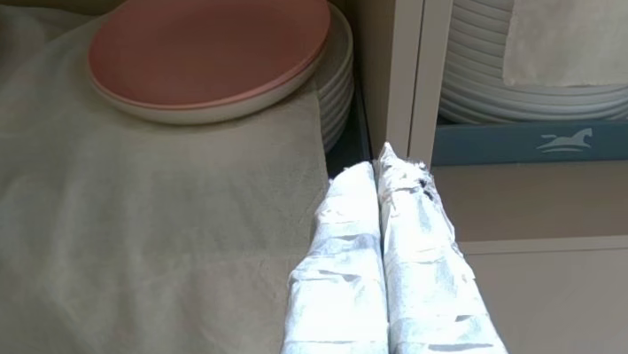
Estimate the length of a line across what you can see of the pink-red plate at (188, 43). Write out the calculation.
Real span ~ 18.2 cm
Endpoints: (91, 45), (324, 42)
Apparent span = sqrt((324 - 91)**2 + (45 - 42)**2) = 233 px
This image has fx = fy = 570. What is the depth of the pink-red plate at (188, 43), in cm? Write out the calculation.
Depth = focal length * real span / apparent span = 570 * 18.2 / 233 = 44.5 cm
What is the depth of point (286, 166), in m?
0.388
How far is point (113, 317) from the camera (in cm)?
41.9
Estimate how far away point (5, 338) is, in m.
0.430
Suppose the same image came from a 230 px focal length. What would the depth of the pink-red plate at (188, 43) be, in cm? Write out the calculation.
Depth = focal length * real span / apparent span = 230 * 18.2 / 233 = 18.0 cm
